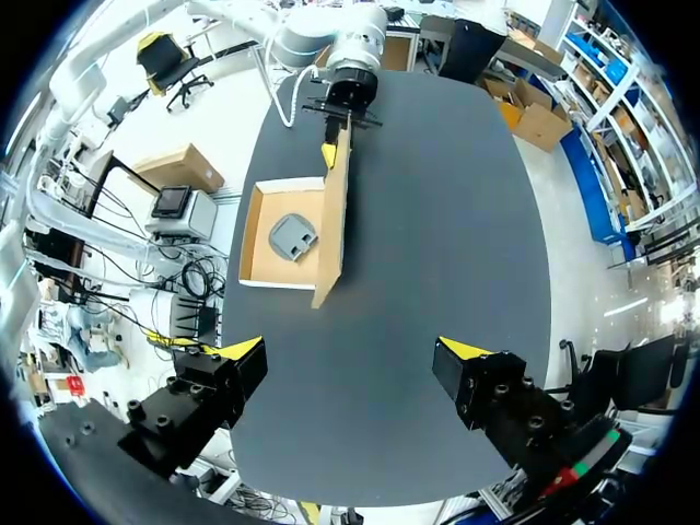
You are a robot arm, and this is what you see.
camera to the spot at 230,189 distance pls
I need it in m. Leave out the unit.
1.277

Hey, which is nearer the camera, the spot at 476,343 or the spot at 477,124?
spot at 476,343

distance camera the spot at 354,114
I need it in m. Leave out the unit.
0.318

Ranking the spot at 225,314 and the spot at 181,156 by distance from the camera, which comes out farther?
spot at 181,156

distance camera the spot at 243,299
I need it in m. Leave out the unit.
0.398

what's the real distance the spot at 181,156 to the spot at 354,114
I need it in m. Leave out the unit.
1.151

